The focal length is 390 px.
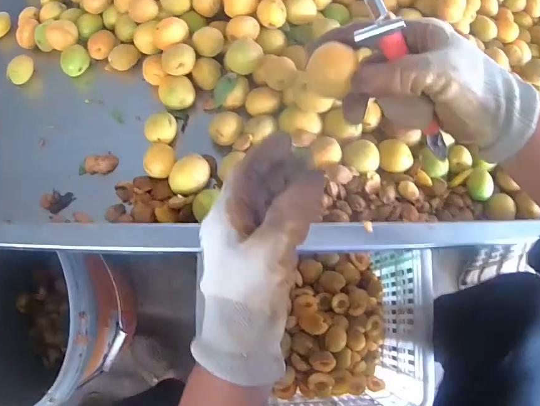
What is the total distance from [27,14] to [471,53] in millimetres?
598

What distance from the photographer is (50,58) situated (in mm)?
487

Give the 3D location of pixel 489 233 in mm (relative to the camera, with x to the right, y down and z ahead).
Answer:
(259, 36, 402)

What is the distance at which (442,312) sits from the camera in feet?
1.81

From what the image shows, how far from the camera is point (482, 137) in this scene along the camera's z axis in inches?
9.43

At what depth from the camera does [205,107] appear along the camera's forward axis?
464mm

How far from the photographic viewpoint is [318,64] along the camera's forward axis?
0.25 m

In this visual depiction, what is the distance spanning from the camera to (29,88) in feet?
1.52

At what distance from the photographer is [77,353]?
418 mm

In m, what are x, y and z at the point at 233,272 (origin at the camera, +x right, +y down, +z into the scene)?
(-0.021, 0.040, 0.222)

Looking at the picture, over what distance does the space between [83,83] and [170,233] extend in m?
0.28

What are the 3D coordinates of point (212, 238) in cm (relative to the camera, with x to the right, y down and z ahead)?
(-3.7, 2.3, 24.4)

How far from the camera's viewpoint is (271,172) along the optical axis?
11.31 inches

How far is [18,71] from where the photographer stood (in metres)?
0.44
